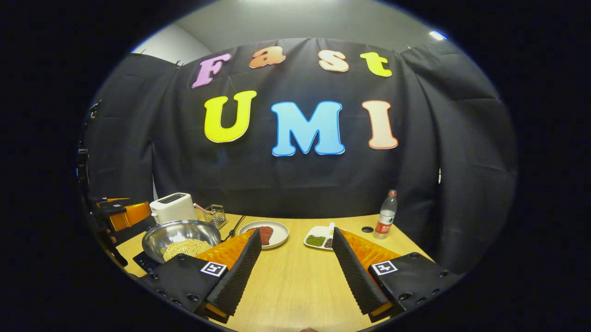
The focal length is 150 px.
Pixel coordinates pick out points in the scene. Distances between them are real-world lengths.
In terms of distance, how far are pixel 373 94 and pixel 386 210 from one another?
0.683 metres

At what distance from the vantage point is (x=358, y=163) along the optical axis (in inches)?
27.72

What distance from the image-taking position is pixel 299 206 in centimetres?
75.1

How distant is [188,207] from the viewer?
54.3cm

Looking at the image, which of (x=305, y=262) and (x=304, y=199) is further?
(x=304, y=199)

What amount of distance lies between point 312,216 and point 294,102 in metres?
0.687

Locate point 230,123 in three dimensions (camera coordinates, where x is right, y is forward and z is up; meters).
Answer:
(-0.359, 0.711, 0.287)

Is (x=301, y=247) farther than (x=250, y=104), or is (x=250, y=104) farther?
(x=250, y=104)

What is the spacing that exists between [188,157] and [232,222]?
1.715 feet

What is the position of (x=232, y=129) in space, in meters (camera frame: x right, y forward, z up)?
(-0.339, 0.703, 0.243)

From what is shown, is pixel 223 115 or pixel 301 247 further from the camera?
pixel 223 115

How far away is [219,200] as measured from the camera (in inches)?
30.47

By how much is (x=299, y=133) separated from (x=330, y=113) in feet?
0.643

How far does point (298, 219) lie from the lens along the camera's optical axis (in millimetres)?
718

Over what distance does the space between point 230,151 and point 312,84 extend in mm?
604

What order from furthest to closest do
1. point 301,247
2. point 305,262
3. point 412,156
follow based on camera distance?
point 412,156 > point 301,247 > point 305,262

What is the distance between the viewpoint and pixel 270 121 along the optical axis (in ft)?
2.307

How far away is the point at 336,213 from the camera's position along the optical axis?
741mm

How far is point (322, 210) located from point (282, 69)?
0.920 meters

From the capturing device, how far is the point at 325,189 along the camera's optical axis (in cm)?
73.2

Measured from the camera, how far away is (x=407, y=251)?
13.43 inches

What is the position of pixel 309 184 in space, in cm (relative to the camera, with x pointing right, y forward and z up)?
(6.0, 73.5, -8.1)

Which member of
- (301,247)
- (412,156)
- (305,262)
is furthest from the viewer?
(412,156)
